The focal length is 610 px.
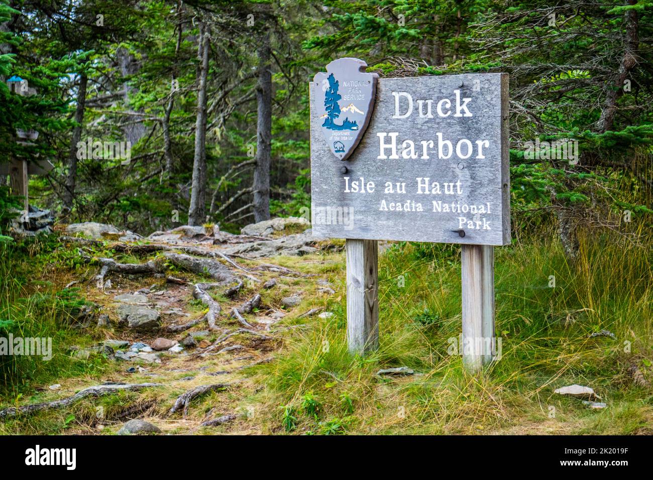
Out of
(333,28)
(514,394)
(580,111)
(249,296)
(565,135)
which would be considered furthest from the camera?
(333,28)

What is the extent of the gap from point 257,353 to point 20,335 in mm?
2174

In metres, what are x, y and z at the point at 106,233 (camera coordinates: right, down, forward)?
(-3.86, -0.11, 10.66)

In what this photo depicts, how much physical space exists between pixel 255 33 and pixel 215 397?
12.0 m

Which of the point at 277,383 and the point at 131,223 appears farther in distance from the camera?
the point at 131,223

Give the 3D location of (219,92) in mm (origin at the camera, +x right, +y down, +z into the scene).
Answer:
(-3130, -4317, 17750)

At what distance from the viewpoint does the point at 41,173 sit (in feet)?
28.8

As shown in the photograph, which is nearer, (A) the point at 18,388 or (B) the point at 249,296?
(A) the point at 18,388

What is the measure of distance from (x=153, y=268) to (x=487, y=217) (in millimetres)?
5618

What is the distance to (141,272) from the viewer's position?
8.59m

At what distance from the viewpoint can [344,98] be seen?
501 cm

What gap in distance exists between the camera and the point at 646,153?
6176 mm

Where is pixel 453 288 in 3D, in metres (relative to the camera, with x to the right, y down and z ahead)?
(1.26, 0.48, 6.02)

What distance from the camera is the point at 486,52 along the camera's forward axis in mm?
6926

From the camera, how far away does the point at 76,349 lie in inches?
231

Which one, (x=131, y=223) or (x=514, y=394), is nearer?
(x=514, y=394)

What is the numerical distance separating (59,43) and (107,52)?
870mm

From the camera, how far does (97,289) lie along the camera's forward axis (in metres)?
7.82

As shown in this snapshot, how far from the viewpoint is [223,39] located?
1517cm

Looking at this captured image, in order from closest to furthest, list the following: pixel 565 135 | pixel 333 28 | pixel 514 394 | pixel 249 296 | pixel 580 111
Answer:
pixel 514 394 < pixel 565 135 < pixel 580 111 < pixel 249 296 < pixel 333 28

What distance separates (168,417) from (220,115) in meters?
12.9

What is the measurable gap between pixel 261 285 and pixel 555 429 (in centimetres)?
510
